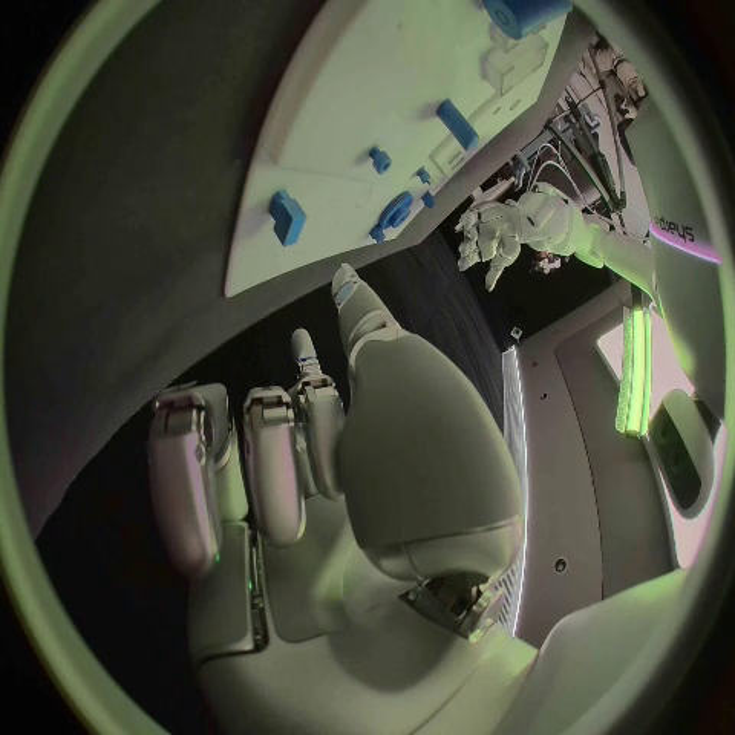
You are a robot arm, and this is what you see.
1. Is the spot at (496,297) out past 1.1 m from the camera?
yes
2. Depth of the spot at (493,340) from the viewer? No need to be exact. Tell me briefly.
The depth of the spot at (493,340) is 2.59 m.
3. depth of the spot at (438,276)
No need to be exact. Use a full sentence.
In camera coordinates, the spot at (438,276) has a depth of 1.75 m.
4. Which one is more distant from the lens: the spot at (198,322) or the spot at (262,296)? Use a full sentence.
Of the spot at (198,322) and the spot at (262,296), the one farther from the camera is the spot at (262,296).
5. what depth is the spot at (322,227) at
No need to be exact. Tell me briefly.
The spot at (322,227) sits 0.20 m from the camera.
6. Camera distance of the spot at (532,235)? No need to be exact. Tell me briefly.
The depth of the spot at (532,235) is 0.28 m.
